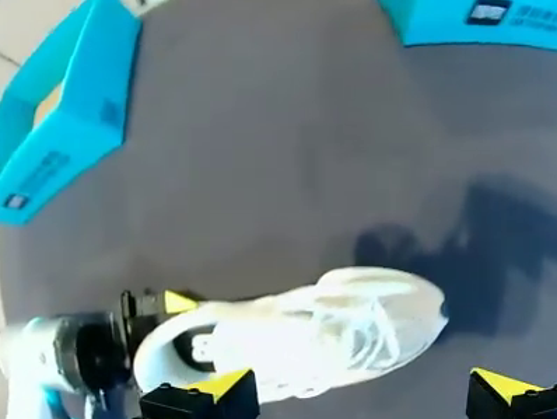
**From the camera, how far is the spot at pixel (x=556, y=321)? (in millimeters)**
213 millimeters

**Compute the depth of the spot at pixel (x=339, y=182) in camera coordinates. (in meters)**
0.308 meters

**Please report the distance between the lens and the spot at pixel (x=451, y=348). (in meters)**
0.246 meters

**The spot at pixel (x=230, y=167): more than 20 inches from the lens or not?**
No

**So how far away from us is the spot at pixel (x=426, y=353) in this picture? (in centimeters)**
25.2 centimeters

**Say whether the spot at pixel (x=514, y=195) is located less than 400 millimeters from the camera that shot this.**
Yes

